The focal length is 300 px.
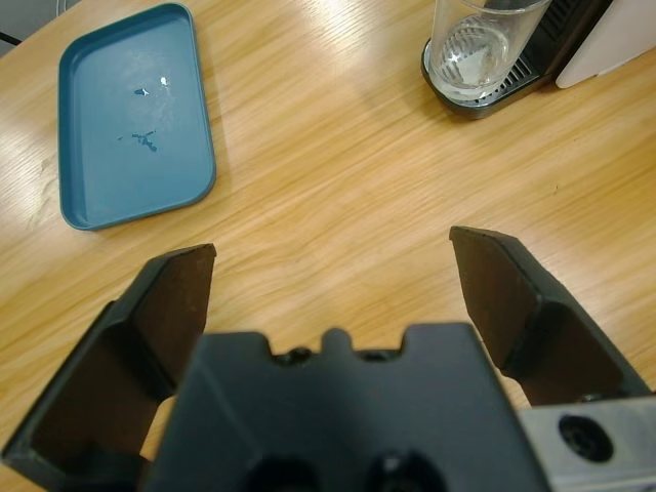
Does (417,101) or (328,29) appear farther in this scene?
(328,29)

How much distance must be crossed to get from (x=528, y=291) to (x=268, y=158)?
0.890 feet

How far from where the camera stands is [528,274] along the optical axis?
80mm

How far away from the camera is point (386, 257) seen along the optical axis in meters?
0.268

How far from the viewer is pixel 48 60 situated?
0.352 metres

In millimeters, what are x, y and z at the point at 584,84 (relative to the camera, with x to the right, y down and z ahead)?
(223, -162, 265)

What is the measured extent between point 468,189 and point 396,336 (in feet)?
0.471

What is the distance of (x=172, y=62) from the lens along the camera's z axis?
32.4cm

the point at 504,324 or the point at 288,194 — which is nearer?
the point at 504,324

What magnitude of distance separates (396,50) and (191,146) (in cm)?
22.3

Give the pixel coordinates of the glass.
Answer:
(477, 46)

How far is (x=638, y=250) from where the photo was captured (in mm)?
241

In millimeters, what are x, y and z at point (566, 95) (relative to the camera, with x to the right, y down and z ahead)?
(206, -151, 266)

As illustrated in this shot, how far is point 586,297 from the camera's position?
0.794 ft

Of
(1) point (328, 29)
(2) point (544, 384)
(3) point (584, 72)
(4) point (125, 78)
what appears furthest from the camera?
(4) point (125, 78)

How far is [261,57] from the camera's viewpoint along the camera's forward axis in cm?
31.3

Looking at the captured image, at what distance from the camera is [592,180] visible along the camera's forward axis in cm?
25.3

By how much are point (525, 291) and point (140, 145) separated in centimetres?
36.9

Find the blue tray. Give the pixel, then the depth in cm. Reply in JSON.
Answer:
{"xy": [134, 114], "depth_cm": 32.2}
